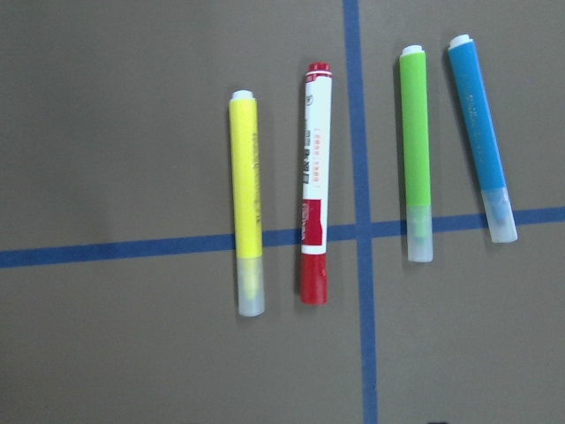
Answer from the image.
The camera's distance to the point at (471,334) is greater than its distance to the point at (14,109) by 0.04 metres.
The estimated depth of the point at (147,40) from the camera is 0.24 metres.
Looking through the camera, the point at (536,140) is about 0.27 metres away.
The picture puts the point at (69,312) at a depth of 0.25 metres.
